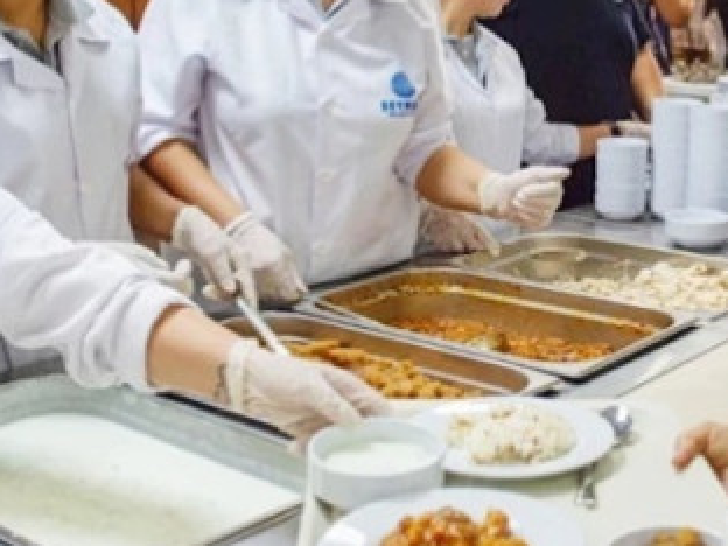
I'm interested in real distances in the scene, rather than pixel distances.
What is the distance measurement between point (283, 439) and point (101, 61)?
0.88 meters

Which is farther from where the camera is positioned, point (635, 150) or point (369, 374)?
point (635, 150)

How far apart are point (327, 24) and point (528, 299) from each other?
2.02 feet

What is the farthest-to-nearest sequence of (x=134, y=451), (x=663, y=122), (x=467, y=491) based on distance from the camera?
1. (x=663, y=122)
2. (x=134, y=451)
3. (x=467, y=491)

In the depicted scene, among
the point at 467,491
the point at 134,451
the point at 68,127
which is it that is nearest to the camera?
the point at 467,491

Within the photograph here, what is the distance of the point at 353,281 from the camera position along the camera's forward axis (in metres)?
2.48

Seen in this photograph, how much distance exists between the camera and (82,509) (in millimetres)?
1577

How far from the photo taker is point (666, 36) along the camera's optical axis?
6.34m

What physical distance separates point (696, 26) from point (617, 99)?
3.56 m

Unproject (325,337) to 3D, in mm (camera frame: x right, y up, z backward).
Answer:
(-61, -105, -2204)

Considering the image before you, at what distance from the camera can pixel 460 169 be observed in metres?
2.56

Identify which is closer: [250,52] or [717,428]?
[717,428]

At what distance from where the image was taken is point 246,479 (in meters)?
1.66

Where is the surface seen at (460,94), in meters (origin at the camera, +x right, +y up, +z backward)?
(0.22, 0.39, -2.95)

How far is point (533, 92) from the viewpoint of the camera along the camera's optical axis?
11.6 feet

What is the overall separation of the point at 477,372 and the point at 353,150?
2.03ft

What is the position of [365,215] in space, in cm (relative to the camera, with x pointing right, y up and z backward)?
(0, 11, -253)

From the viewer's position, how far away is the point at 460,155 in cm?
261

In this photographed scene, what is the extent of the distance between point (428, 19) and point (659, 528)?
4.93 ft

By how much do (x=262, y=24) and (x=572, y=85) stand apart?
1.30 metres

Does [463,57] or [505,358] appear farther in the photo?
[463,57]

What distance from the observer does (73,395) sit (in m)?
1.87

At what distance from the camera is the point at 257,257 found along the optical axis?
2208 millimetres
